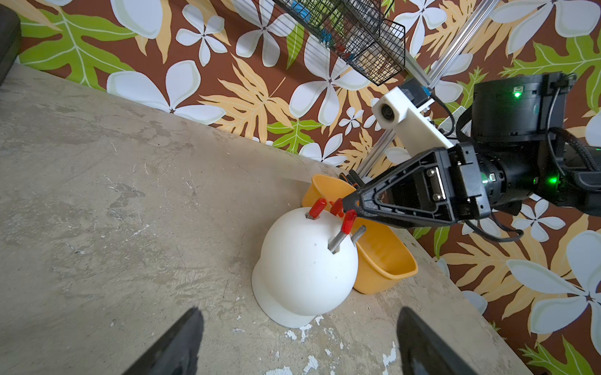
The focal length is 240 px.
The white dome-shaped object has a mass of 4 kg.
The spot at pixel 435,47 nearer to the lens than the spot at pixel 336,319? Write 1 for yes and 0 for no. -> 0
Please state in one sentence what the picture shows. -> The picture shows a black robotic gripper reaching towards a white dome-shaped object with red-tipped prongs on a worn surface, before a floral-patterned backdrop.
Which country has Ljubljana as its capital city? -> Slovenia
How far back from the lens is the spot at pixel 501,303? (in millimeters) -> ~641 millimetres.
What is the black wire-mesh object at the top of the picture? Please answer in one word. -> Basket
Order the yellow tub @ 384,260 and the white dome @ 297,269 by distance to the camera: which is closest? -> The white dome.
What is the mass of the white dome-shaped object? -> 4 kg
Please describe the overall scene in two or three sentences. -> A white, rounded object with red-tipped prongs rests on a worn greyish-brown surface, next to an orange-yellow container. A black robotic arm with a gripper reaches in from the right, and a black wire basket is visible at the top. The background is covered with a brown pattern of white flowers and green and tan leaves.
